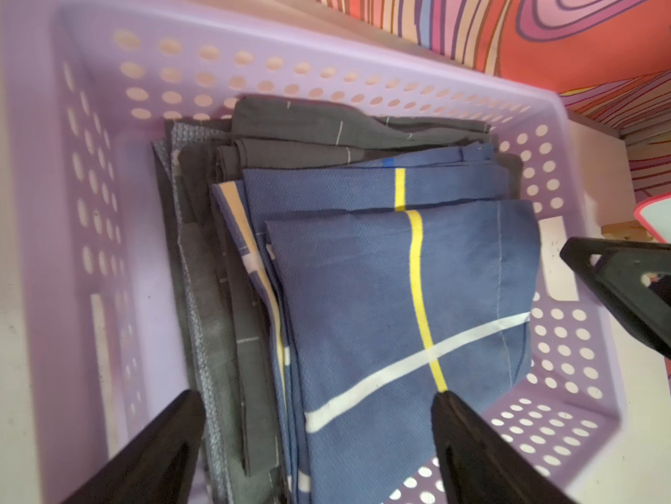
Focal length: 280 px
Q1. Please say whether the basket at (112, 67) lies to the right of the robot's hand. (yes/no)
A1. No.

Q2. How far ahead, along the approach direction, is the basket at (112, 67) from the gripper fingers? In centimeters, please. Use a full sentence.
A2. The forward offset of the basket at (112, 67) from the gripper's fingertips along the gripper's pointing direction is 7.1cm.

